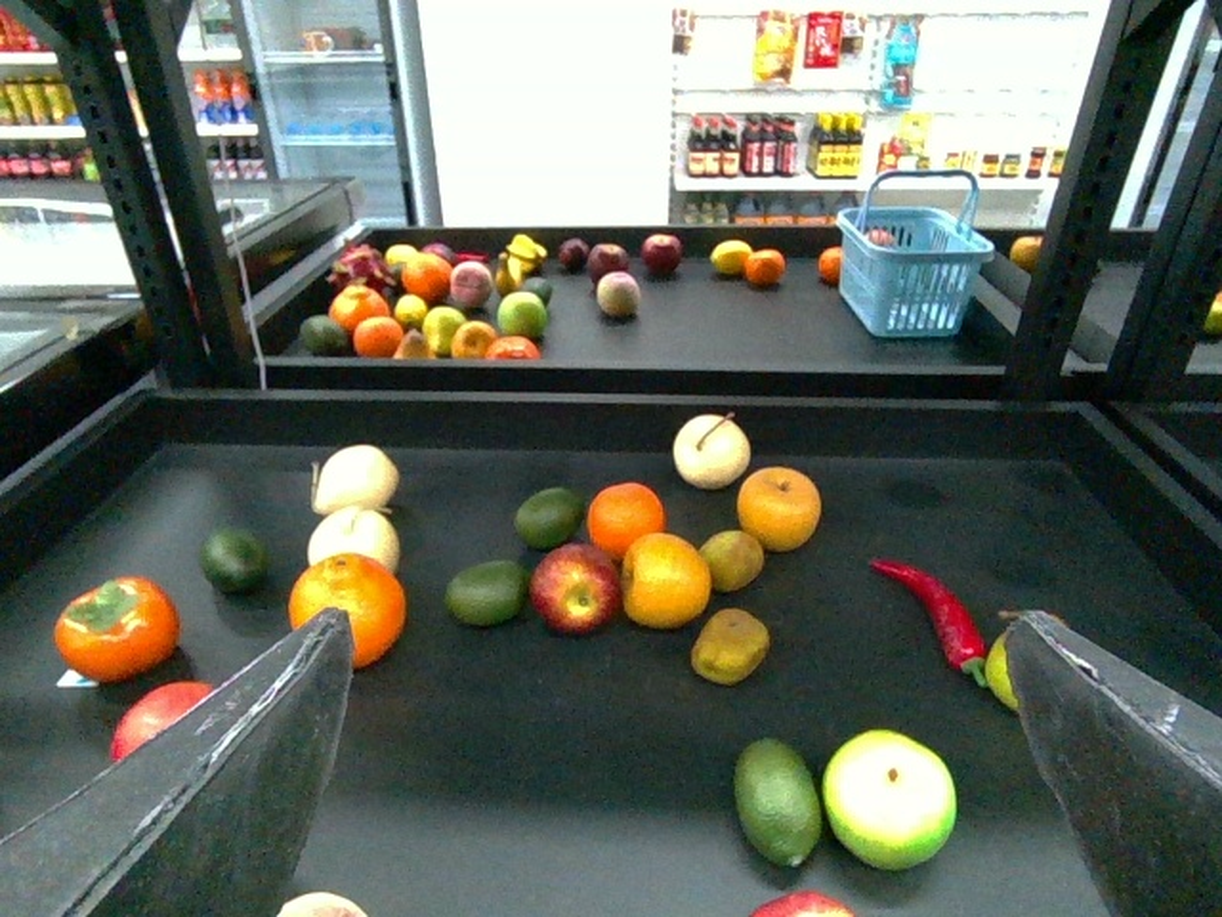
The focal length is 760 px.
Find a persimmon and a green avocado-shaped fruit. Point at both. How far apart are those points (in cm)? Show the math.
Persimmon: pixel (115, 627), depth ~ 62.1 cm
Green avocado-shaped fruit: pixel (778, 799), depth ~ 50.3 cm
Gap across the image ~ 52.7 cm
Depth gap = 62.1 - 50.3 = 11.8 cm
Straight-line distance = sqrt(gap across the image**2 + depth gap**2) = sqrt(52.7**2 + 11.8**2) = 54.0 cm
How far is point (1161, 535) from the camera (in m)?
0.79
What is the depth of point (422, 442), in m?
0.99
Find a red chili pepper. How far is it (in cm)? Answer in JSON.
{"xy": [934, 608], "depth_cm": 70.5}
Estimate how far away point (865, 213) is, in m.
1.55
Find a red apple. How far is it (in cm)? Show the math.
Pixel: (575, 587)
Edge pixels: (529, 588), (619, 588)
Size in the image = 619 - 529 = 90 px
Actual size ~ 8.0 cm
Distance from the camera = focal length * actual size / size in the image = 760 * 8.0 / 90 = 67.6 cm
